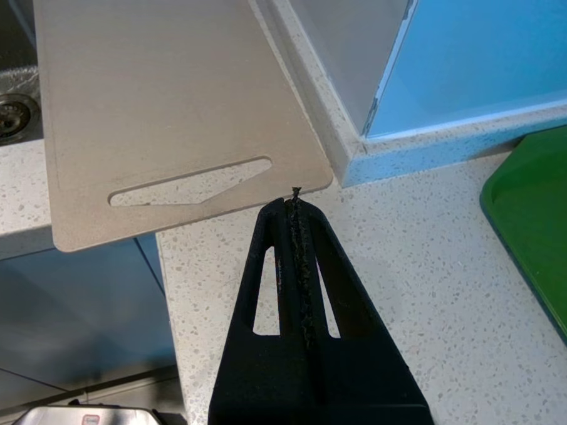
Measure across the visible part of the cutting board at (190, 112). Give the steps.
Real size: about 26.5 cm
Endpoints: (43, 126), (297, 102)
Size in the image = sqrt((297 - 43)^2 + (126 - 102)^2) = 255 px
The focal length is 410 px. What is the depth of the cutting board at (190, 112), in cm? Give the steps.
Depth = focal length * real size / size in the image = 410 * 26.5 / 255 = 42.6 cm
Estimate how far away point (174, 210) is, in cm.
37.1
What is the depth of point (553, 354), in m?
0.31
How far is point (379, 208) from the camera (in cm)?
38.2
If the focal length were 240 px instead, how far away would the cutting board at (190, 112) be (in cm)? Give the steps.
Depth = focal length * real size / size in the image = 240 * 26.5 / 255 = 24.9 cm
